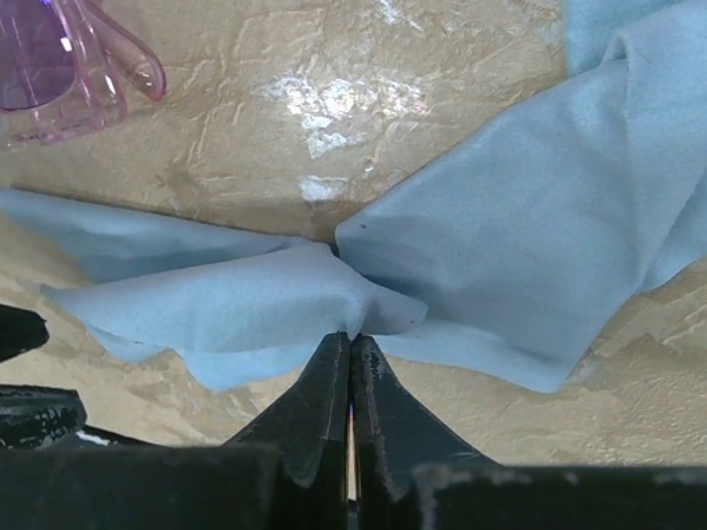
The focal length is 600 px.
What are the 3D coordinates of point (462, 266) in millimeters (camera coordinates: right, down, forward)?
(26, 0, 143)

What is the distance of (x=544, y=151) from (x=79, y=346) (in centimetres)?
19.2

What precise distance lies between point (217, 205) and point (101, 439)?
149 mm

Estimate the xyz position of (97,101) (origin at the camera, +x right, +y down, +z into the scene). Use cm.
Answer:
(-6.3, -4.0, 14.7)

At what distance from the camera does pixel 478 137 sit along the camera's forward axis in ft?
0.42

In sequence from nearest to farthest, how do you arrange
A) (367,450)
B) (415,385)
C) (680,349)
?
1. (367,450)
2. (680,349)
3. (415,385)

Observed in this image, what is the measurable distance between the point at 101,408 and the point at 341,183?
165 mm

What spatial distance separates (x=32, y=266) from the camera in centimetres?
21.7

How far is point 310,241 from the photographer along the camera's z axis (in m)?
0.16

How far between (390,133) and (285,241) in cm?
4.3

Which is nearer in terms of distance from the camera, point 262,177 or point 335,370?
point 335,370

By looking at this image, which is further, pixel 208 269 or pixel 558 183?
pixel 208 269

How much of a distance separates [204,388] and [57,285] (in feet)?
0.21

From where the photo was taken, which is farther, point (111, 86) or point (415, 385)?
point (415, 385)

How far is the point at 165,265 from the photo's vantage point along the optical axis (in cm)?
18.2

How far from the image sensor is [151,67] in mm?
152

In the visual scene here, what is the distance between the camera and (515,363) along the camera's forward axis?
5.95 inches

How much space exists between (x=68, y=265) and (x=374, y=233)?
0.12 m

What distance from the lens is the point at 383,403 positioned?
0.321ft

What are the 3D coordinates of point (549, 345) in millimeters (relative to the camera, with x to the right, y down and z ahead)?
(47, 19, 144)

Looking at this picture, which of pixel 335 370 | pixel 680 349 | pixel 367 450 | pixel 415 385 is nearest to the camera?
pixel 367 450

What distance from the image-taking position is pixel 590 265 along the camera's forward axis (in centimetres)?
12.7

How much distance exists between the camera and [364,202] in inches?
5.95
